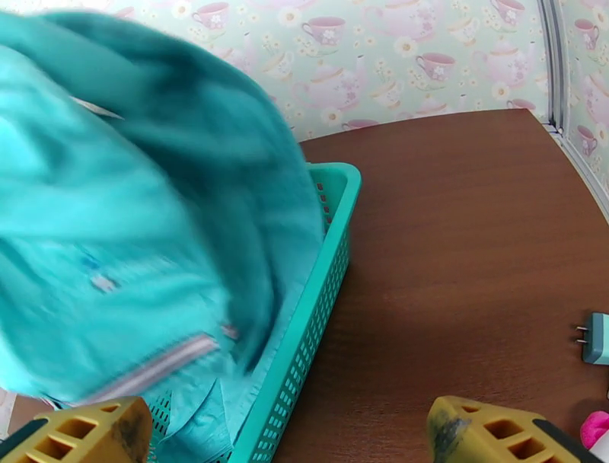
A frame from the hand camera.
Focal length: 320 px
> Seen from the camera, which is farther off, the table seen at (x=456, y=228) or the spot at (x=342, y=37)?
spot at (x=342, y=37)
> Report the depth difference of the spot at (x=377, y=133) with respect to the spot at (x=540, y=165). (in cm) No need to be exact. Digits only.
18
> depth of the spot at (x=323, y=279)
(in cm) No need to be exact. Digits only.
22
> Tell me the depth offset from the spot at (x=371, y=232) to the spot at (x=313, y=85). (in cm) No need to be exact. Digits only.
12
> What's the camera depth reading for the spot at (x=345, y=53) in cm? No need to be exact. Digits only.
44
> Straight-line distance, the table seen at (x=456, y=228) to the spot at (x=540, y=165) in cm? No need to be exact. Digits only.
18
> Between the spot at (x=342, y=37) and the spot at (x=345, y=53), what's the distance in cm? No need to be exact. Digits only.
3
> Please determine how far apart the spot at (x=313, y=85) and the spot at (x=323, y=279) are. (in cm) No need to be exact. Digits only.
41
